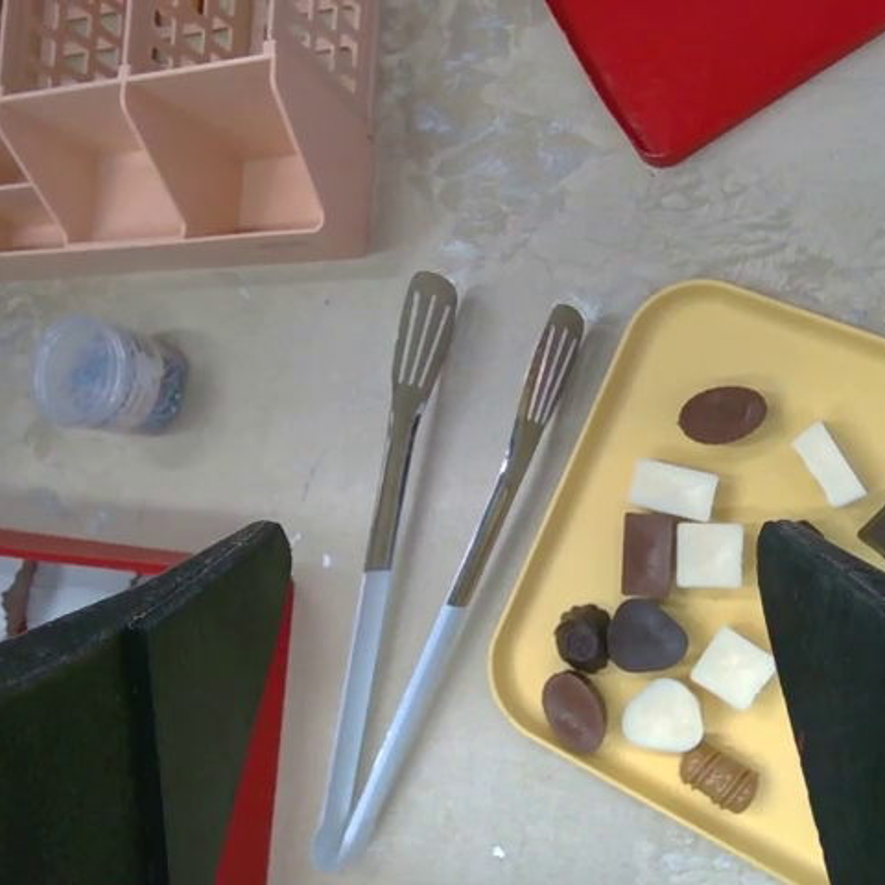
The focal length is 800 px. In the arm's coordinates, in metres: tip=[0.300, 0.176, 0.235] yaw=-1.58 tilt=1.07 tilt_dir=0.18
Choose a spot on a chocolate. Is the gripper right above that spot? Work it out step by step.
Chocolate: pixel (648, 637)
Going straight down, the gripper lands at: (681, 555)
Offset right in the picture: about -0.015 m
Offset up in the picture: about -0.034 m
Picture right, in the arm's axes = (cos(yaw), sin(yaw)) = (cos(-1.58), sin(-1.58)) = (-0.009, -1.000)
Picture up, in the arm's axes = (-sin(yaw), cos(yaw)) = (1.000, -0.009)
Move = offset right * picture right + offset up * picture up = -0.015 * (-0.009, -1.000) + (-0.034) * (1.000, -0.009) = (-0.034, 0.015) m
Target = tip + move = (0.300, 0.176) + (-0.034, 0.015) = (0.266, 0.191) m
Length of the move = sqrt((-0.034)^2 + 0.015^2) = 0.037 m
Lined up (within 0.02 m)? 0.037 >= 0.02, so no
